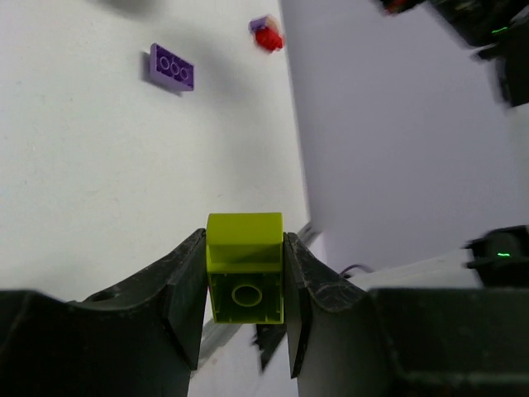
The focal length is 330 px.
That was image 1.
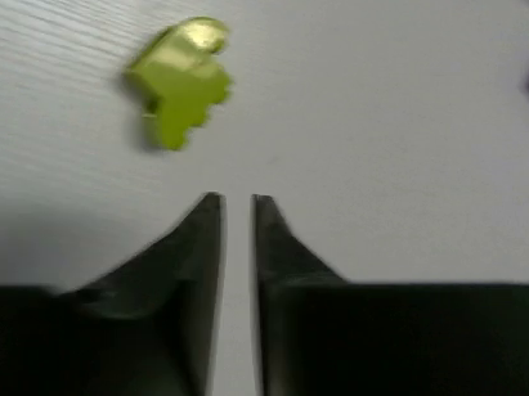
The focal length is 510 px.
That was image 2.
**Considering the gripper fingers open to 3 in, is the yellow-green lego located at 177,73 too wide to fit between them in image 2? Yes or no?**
no

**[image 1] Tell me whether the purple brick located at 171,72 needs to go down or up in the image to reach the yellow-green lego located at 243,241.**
down

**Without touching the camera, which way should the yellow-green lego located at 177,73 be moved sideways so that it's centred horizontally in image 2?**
right

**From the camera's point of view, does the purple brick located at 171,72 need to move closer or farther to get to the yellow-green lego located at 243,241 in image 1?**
closer

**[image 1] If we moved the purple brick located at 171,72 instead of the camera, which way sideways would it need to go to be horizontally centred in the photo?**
right

